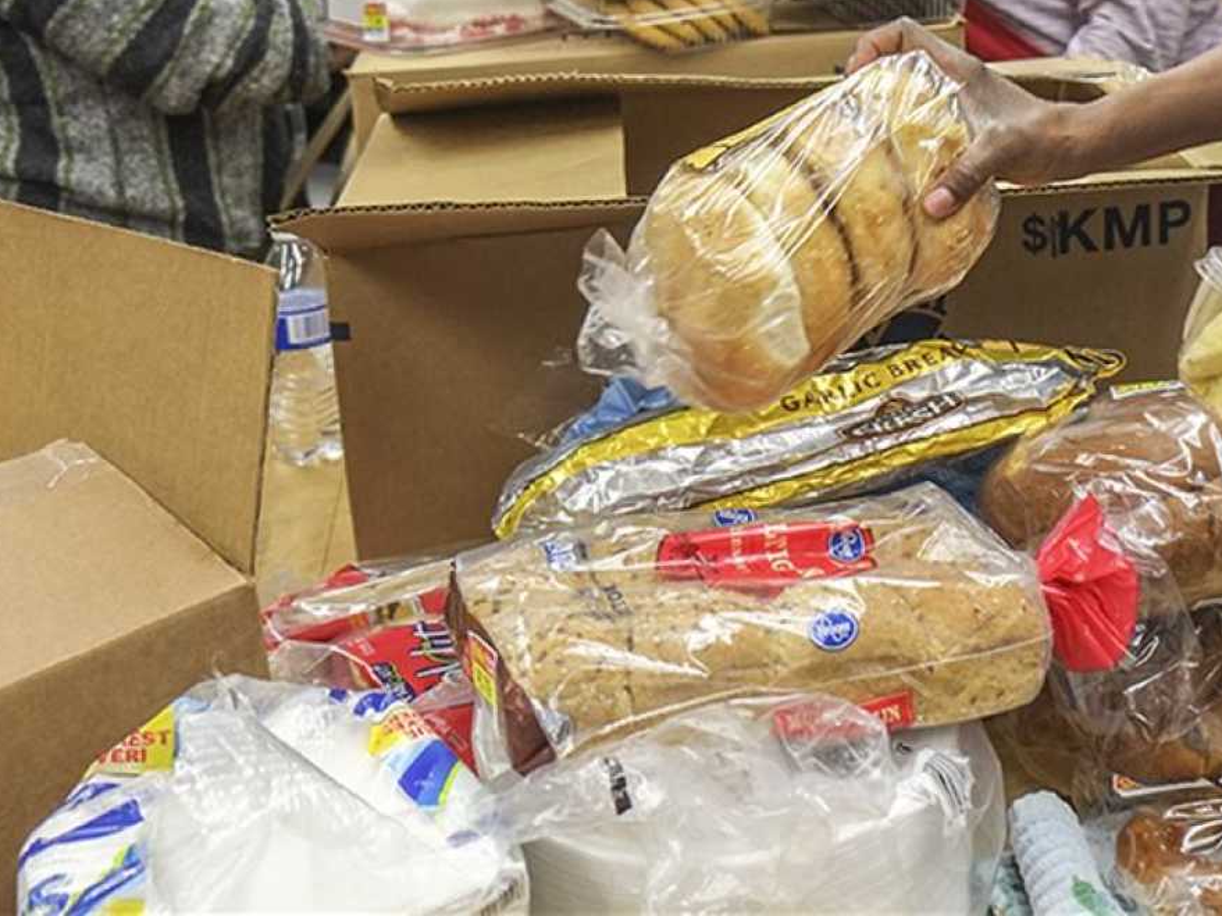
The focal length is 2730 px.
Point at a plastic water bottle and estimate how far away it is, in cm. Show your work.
Location: (303, 360)
Edges: (296, 238), (307, 466)
Apparent size = √((307 - 296)² + (466 - 238)²) = 228 px
Physical size ≈ 18.9 cm
Depth = focal length · physical size / apparent size = 2730 · 18.9 / 228 = 226.3 cm
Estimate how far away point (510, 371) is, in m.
1.788
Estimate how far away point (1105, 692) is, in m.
1.526
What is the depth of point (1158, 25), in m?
2.472
